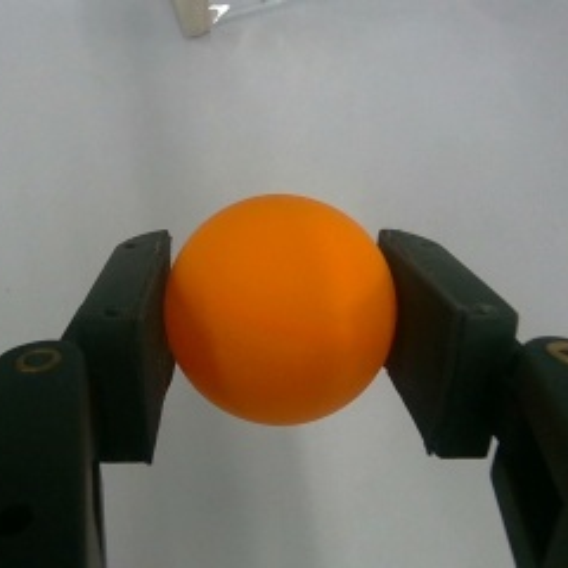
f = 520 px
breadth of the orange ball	4.3 cm
